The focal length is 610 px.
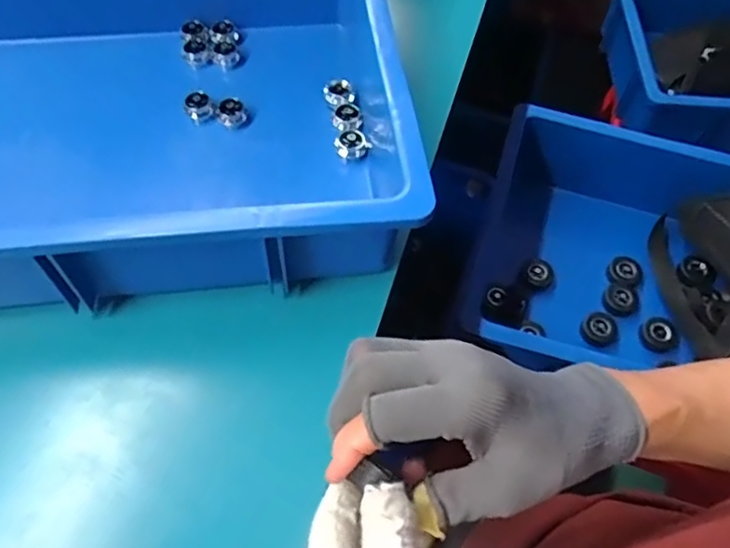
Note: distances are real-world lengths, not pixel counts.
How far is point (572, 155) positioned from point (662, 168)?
102 mm

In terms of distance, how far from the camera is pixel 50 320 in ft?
1.342

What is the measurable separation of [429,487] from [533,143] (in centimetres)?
54.5

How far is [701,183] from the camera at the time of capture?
703 mm

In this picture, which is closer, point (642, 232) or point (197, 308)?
point (197, 308)

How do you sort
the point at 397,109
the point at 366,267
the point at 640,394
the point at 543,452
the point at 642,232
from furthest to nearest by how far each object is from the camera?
1. the point at 642,232
2. the point at 366,267
3. the point at 397,109
4. the point at 640,394
5. the point at 543,452

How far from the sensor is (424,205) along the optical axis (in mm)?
350

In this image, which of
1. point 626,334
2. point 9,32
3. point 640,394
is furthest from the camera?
point 626,334

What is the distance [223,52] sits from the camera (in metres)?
0.521

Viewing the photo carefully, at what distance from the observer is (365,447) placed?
0.289 meters

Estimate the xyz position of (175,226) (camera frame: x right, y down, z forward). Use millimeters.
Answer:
(-106, -27, 341)

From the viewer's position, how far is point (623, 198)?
762 mm

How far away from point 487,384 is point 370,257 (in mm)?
169

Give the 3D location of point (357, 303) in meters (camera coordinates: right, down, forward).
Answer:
(-0.006, 0.021, 0.431)

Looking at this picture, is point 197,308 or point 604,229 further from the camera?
point 604,229

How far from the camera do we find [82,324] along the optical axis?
1.350ft

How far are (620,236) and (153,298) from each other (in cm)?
60.7

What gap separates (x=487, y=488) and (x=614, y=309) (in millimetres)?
456

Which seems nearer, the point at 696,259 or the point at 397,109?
the point at 397,109

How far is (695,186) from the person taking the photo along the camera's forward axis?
712 mm

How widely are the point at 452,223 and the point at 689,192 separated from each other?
44.8cm

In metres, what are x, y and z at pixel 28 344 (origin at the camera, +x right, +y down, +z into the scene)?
(-0.236, 0.049, 0.425)

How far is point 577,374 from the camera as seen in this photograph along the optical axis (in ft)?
1.122
